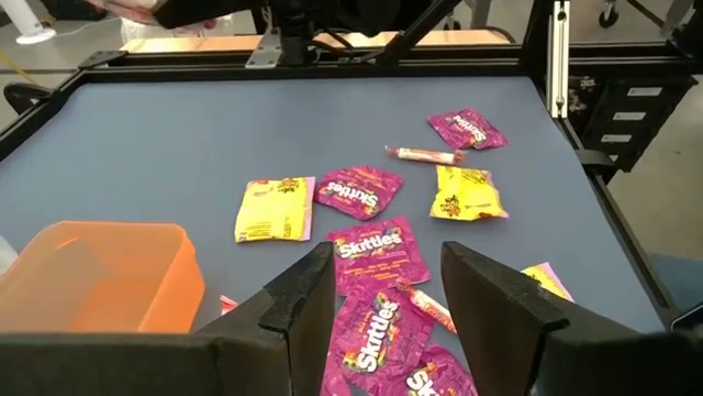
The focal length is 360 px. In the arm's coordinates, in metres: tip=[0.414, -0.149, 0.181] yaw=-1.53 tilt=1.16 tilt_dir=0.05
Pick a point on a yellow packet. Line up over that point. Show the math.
Yellow packet: pixel (275, 216)
Spot straight below the gripper: below the picture
Gap right in the picture: about -0.093 m
Gap up in the picture: about 0.182 m
Picture right, in the arm's axes = (cos(yaw), sin(yaw)) = (cos(-1.53), sin(-1.53)) = (0.041, -0.999)
Picture up, in the arm's axes = (-sin(yaw), cos(yaw)) = (0.999, 0.041)
Move = gap right * picture right + gap up * picture up = -0.093 * (0.041, -0.999) + 0.182 * (0.999, 0.041) = (0.178, 0.100) m
Target = tip + move = (0.414, -0.149) + (0.178, 0.100) = (0.592, -0.049) m
Length of the move = sqrt(0.178^2 + 0.100^2) = 0.204 m
Lined up before the move (within 0.02 m)? 0.204 >= 0.02, so no
